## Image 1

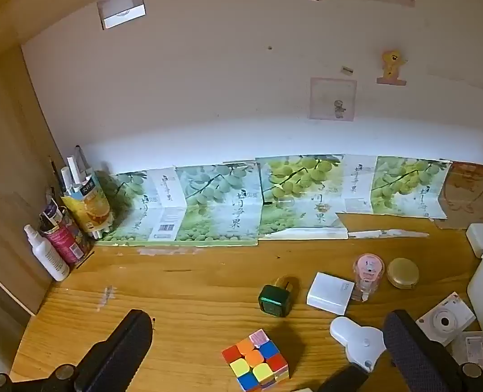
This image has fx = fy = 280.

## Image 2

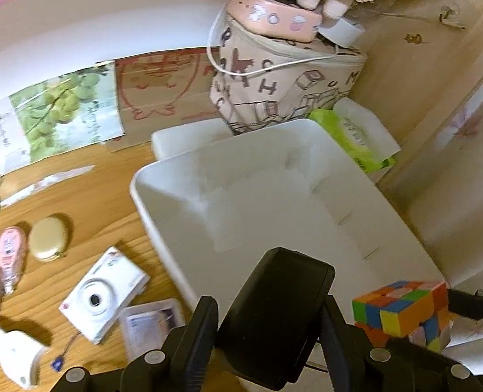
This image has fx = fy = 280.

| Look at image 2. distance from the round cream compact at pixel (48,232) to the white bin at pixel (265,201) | 0.271 metres. |
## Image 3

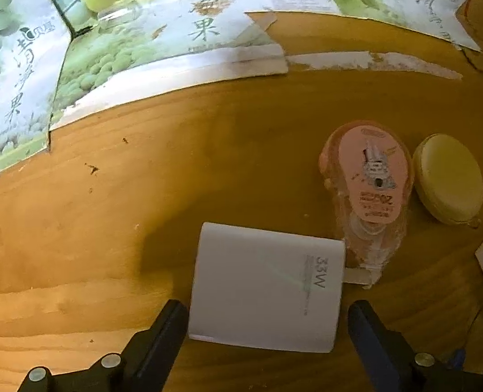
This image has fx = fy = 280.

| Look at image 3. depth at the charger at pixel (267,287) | 0.093 metres. |
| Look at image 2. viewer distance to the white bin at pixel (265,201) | 0.357 metres. |
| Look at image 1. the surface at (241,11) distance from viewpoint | 0.332 metres. |
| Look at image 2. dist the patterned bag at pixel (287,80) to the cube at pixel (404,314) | 0.298 metres. |
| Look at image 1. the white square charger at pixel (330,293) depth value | 0.332 metres. |
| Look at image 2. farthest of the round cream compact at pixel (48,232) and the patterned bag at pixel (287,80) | The patterned bag. |
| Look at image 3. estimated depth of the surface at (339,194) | 0.116 metres. |
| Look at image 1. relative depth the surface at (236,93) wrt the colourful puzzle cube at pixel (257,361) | 0.162 metres. |
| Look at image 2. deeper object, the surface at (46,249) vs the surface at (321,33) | The surface at (321,33). |
